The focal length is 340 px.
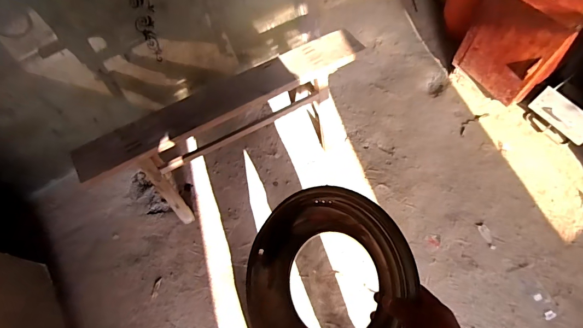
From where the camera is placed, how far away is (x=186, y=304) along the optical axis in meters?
1.346

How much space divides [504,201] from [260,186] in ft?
3.427

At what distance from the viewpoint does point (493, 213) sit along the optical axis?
1.419 meters

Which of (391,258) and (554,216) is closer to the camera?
(391,258)

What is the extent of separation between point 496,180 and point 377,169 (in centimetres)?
50.6

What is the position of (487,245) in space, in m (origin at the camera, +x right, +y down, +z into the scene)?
(0.773, 0.323, 1.356)

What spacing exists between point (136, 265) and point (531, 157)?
71.54 inches

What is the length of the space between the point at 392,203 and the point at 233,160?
0.745 meters

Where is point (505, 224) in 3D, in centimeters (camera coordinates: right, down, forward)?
(85.8, 24.5, 138.0)

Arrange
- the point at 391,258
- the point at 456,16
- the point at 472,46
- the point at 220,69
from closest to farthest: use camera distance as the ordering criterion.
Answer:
the point at 391,258, the point at 472,46, the point at 456,16, the point at 220,69

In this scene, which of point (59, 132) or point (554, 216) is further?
point (59, 132)

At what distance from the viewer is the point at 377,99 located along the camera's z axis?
175.0cm

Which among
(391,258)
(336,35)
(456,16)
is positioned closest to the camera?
(391,258)

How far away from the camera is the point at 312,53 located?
4.071 feet

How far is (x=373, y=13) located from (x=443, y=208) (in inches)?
44.16

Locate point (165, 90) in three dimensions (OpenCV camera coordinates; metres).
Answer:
(-0.613, -0.358, 1.671)

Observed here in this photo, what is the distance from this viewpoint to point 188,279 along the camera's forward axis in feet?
4.580

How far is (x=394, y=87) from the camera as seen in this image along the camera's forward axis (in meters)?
1.777

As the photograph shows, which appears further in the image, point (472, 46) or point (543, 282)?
point (472, 46)

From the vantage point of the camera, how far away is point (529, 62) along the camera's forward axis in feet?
4.562

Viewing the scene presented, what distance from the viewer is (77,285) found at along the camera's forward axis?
1.509 metres

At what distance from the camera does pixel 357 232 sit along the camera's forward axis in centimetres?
49.2

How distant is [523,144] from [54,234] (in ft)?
7.431
